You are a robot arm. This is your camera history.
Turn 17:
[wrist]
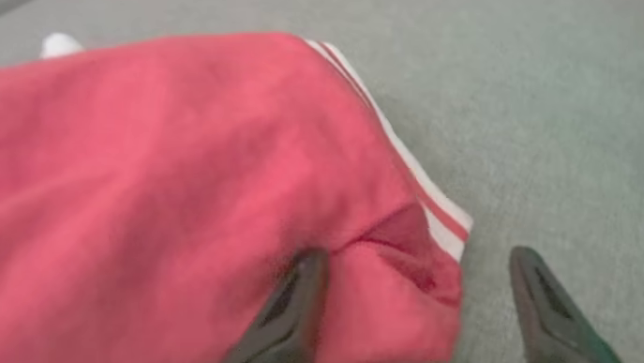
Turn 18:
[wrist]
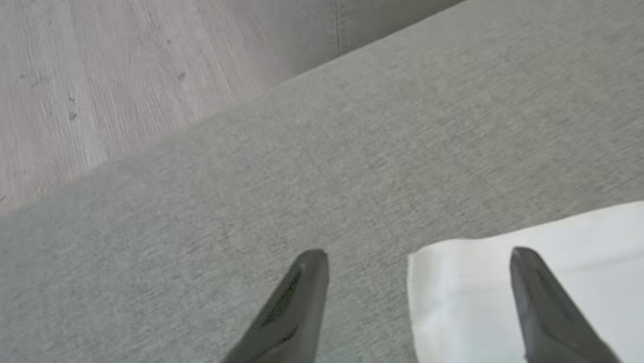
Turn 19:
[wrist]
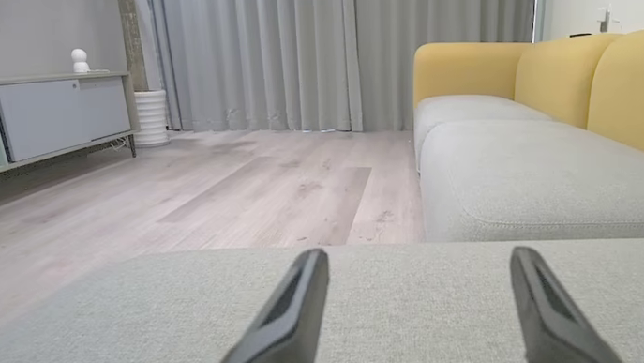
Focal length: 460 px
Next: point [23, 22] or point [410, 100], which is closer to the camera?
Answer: Point [23, 22], by the look of it.
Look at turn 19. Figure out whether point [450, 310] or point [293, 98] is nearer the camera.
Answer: That would be point [450, 310].
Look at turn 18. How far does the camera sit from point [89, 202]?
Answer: 20.6 cm or so.
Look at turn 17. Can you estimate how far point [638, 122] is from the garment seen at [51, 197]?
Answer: Somewhere around 19.5 cm.
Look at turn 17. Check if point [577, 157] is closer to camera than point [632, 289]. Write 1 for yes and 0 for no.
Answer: 0
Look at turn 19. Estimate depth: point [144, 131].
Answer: I'd say 328.6 cm.
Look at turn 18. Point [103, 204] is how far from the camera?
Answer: That's 20.3 cm.
